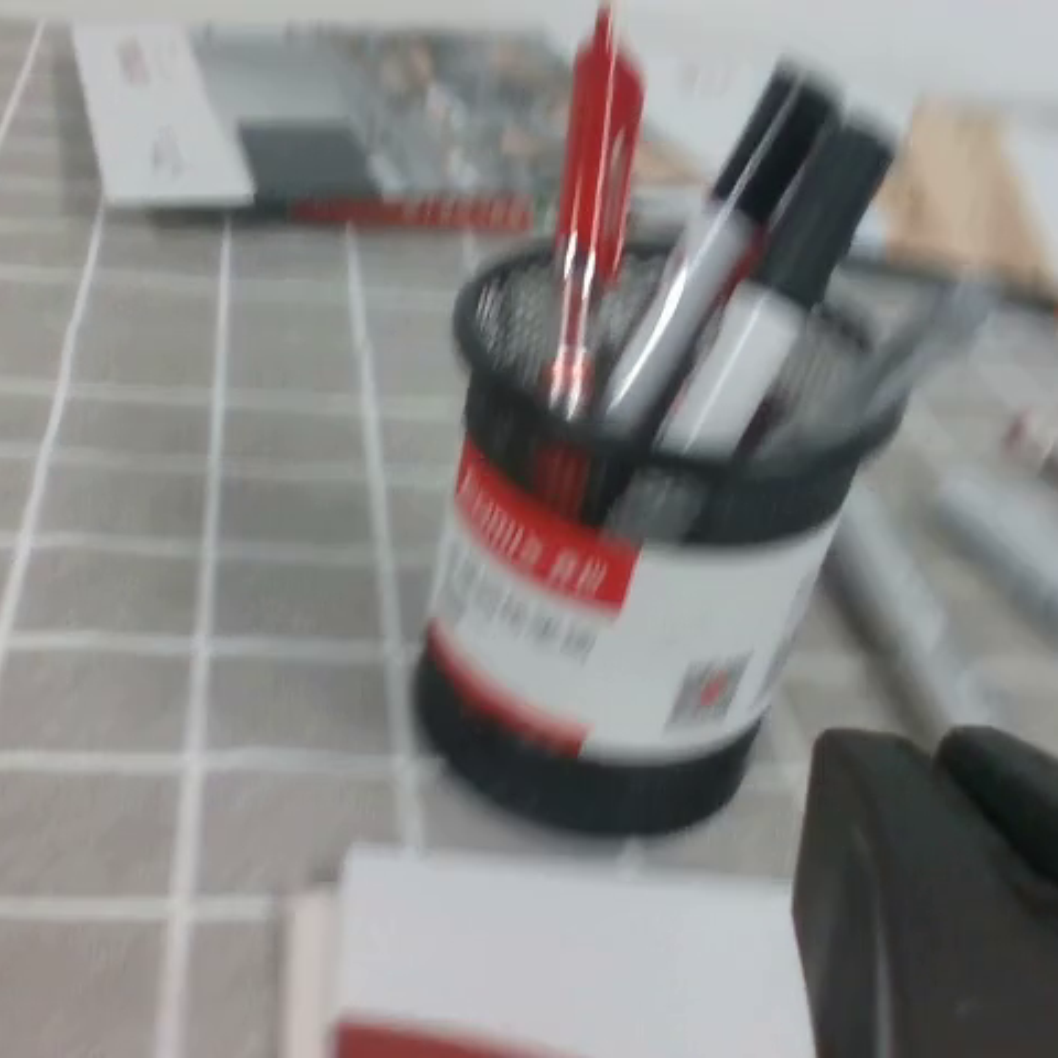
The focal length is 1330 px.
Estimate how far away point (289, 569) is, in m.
0.361
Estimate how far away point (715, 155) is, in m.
0.575
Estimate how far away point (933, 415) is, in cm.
46.9
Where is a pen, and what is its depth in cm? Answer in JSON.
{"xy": [763, 314], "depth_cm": 26.9}
